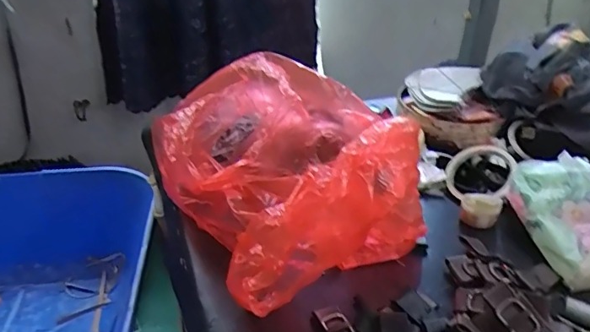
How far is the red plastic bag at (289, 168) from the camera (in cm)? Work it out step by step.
Opposite edges: (192, 219), (415, 122)
Real span ≈ 29.1 cm
Span in the image = √((415 − 192)² + (219 − 122)²) = 243 px
Focal length ≈ 490 px
Distance from the camera = focal length × real span ÷ span in the image = 490 × 29.1 ÷ 243 = 58.7 cm
